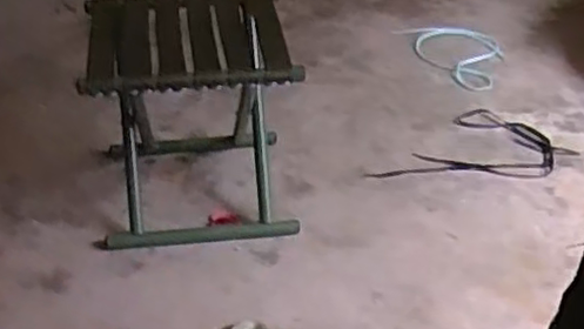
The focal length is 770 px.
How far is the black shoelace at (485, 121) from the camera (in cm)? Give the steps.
Endpoints: (367, 174), (551, 172)
Physical span ≈ 32.5 cm
Span in the image = √((551 − 367)² + (174 − 172)²) = 184 px
Distance from the camera = focal length × physical span / span in the image = 770 × 32.5 / 184 = 136.0 cm
